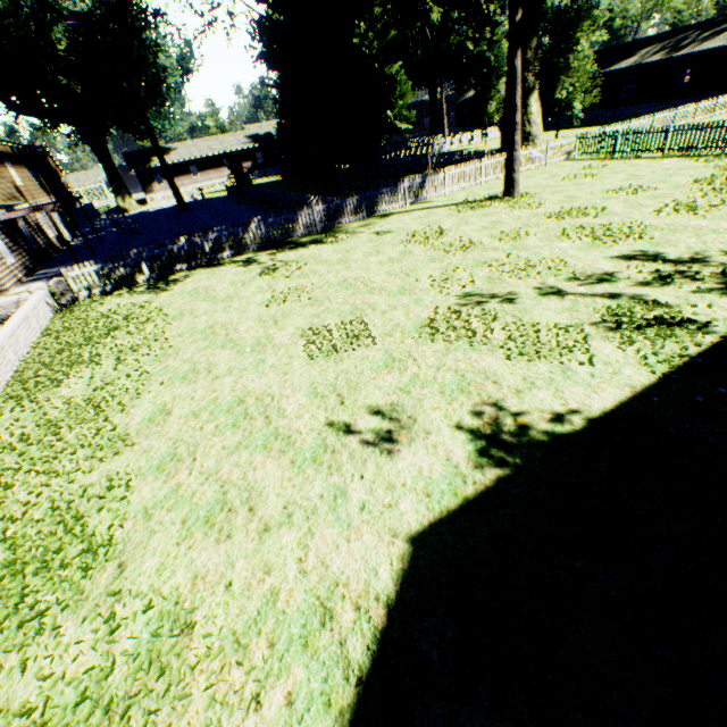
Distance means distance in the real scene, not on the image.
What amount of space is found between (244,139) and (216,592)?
66530 mm

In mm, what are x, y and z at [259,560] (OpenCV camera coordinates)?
(-1128, 2139, 3945)

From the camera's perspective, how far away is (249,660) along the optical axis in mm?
3184

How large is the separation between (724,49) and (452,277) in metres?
41.7

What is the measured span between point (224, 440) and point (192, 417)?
1082 millimetres

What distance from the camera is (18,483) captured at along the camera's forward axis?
224 inches

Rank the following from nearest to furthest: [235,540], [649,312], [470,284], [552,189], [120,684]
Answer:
[120,684] → [235,540] → [649,312] → [470,284] → [552,189]

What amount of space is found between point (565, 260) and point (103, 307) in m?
14.9

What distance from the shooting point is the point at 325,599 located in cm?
350

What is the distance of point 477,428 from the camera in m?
5.02

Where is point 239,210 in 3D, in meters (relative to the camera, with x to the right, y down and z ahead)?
(-9.94, -12.21, 29.05)

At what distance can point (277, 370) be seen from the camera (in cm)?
723

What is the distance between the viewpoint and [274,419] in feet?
19.5

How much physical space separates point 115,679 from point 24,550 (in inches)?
97.5

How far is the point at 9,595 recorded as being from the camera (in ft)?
13.2

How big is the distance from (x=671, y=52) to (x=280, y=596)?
50.7 metres

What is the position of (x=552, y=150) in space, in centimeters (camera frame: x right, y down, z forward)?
(1128, -1271, 2169)

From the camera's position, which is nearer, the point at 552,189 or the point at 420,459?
the point at 420,459

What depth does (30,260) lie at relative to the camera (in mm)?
21188

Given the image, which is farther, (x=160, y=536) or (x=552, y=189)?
(x=552, y=189)

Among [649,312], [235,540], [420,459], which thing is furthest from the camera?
[649,312]

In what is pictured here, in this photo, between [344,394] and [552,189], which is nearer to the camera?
[344,394]

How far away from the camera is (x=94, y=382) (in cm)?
816
